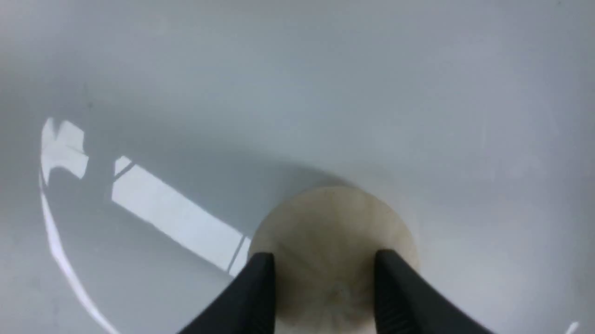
depth of the spot at [81, 58]
Give it in centimeters. Round it.
=> 15 centimeters.
Let me know the depth of the spot at [492, 244]. Give it in centimeters. Round it.
=> 13 centimeters.
The spot at [558, 269] and the spot at [129, 103]: which one is nearer to the camera?
=> The spot at [558, 269].
Camera distance of the spot at [537, 287]? Give it in centimeters. Round it.
=> 13 centimeters.
Depth estimate for the spot at [239, 48], please. Give it in centimeters. Round it.
=> 13 centimeters.
Give an estimate of the distance between the spot at [558, 269] and the spot at [239, 48]. Give it in centimeters. Round it.
=> 12 centimeters.
Tell me if the spot at [404, 101] is nearer to the camera than 20 centimeters. Answer yes or no.
=> Yes.
